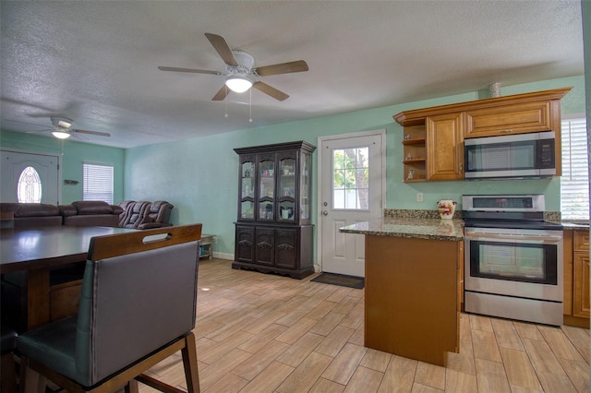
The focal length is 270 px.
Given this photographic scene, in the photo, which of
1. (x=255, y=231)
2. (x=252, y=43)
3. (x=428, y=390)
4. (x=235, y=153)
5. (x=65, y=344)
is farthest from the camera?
(x=235, y=153)

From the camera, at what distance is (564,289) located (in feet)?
8.07

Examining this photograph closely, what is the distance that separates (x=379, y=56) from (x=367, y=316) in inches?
87.5

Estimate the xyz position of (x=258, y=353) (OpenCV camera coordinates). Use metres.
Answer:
(-0.27, 1.15, 2.00)

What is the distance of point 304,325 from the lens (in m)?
2.46

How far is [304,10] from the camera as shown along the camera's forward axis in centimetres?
188

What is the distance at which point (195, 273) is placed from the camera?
3.94 feet

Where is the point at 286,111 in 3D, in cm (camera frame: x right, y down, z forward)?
(-13, -124, 398)

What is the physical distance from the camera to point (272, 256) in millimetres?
4086

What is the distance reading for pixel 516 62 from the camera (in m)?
2.57

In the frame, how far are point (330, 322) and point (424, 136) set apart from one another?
97.1 inches

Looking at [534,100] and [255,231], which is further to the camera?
[255,231]

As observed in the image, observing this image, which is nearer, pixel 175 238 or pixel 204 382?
pixel 175 238

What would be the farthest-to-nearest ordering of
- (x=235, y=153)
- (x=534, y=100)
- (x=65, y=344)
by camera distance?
(x=235, y=153), (x=534, y=100), (x=65, y=344)

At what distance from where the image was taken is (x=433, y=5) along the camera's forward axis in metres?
1.83

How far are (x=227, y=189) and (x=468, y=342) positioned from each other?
424 cm

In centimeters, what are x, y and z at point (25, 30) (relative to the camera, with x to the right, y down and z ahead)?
(-208, -128, 212)

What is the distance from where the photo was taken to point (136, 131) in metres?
5.24

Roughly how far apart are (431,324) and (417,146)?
2317mm

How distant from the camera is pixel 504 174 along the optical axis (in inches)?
112

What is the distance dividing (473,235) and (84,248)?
10.0 feet

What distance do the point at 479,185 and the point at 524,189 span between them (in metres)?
0.41
